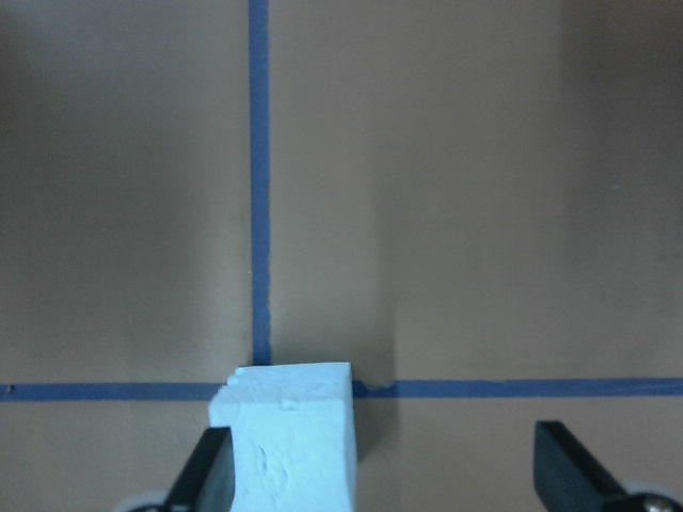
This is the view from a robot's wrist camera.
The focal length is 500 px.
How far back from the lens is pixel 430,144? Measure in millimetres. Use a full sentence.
From where the picture was taken, pixel 430,144 is about 255 millimetres away.
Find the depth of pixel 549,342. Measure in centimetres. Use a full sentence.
Pixel 549,342 sits 26.0 centimetres from the camera.
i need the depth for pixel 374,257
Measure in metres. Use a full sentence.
The camera sees pixel 374,257 at a depth of 0.260 metres.
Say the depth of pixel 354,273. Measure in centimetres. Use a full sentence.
From where the picture was taken, pixel 354,273 is about 26.1 centimetres away.
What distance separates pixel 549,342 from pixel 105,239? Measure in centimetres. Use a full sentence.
Measured in 3D, the distance from pixel 549,342 to pixel 105,239 is 24.1 centimetres.
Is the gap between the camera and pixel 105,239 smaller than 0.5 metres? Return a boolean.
True
